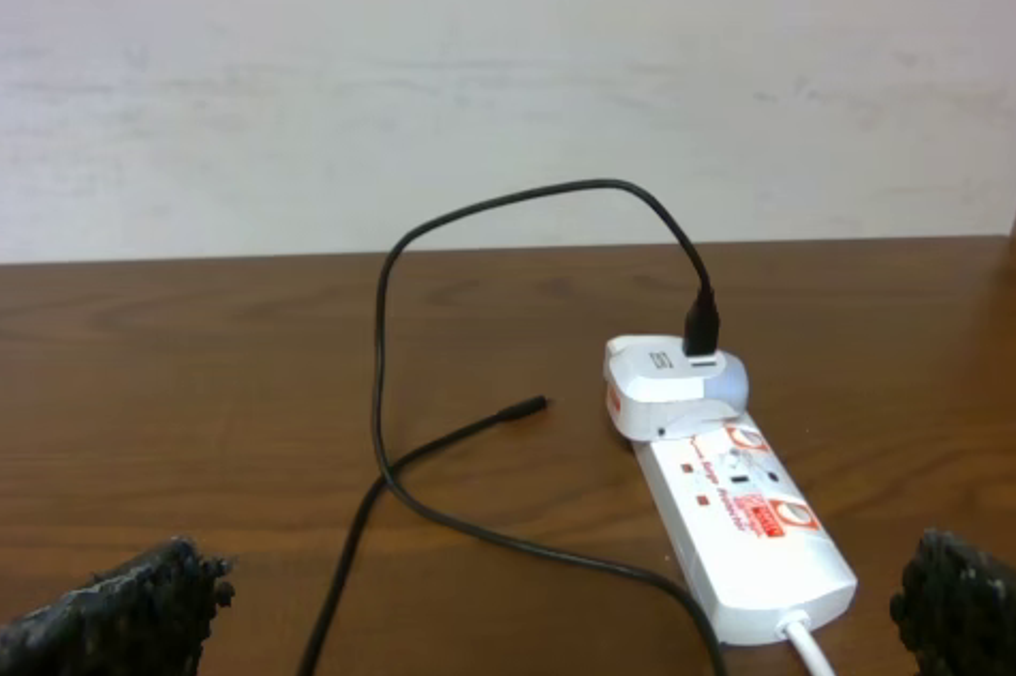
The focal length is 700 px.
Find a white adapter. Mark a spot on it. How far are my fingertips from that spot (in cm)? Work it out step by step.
Where the fingertips would meet: pixel (539, 606), depth ≈ 9.5 cm
White adapter: pixel (672, 394), depth ≈ 34.4 cm
Ahead = object depth - fingertip depth = 34.4 - 9.5 = 24.9 cm
Right of the fingertips ≈ 6.5 cm
Down from the fingertips ≈ -1.4 cm
Total distance = √(ahead² + right² + down²) = √(24.9² + 6.5² + (-1.4)²) = 25.8 cm
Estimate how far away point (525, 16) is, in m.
0.508
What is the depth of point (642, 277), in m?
0.553
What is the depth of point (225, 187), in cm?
54.1
